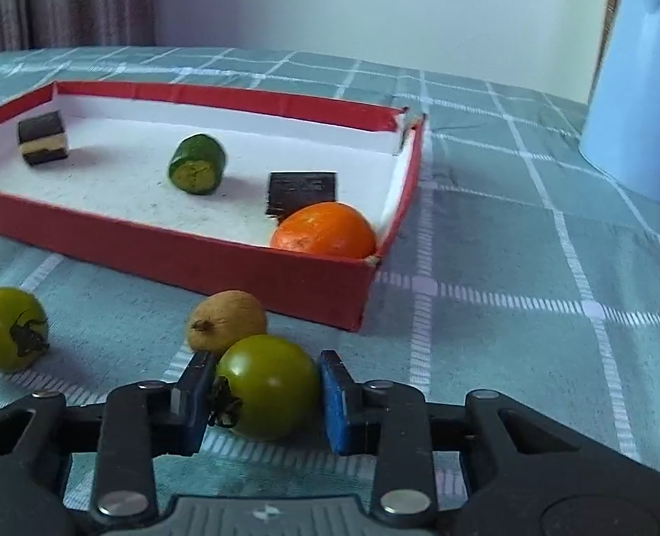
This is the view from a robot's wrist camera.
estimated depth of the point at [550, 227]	29 centimetres.
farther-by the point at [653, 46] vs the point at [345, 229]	12 centimetres.
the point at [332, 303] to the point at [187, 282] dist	6 centimetres.
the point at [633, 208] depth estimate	34 centimetres.
